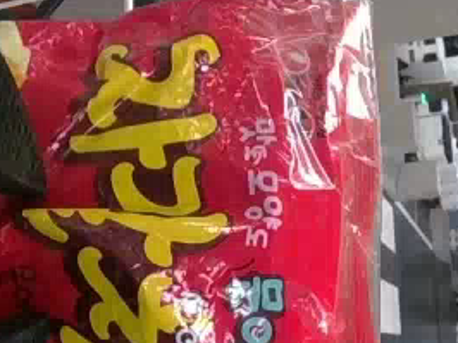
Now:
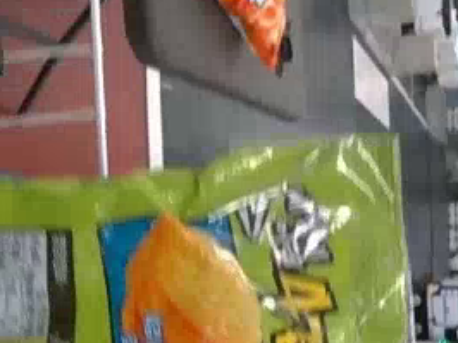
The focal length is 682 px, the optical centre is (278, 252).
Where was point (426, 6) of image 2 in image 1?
[427, 135]
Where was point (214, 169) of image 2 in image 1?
out of view
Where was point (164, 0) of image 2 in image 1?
hidden
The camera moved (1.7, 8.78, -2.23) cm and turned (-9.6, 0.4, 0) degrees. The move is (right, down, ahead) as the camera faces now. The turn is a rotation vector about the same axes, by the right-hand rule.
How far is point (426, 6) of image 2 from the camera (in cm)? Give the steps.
Same point in image 1: (427, 135)
Lens distortion: small
Corrected for the turn = (427, 135) rotated by (9.6, -0.4, 0) degrees = (429, 13)
Disparity in y = 13 - 6 = 7 px, too small to triangulate
Depth by eye ≈ 633.9 cm
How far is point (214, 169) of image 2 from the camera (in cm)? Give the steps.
Same point in image 1: out of view, so can't triangulate
Depth by eye ≈ 22.5 cm
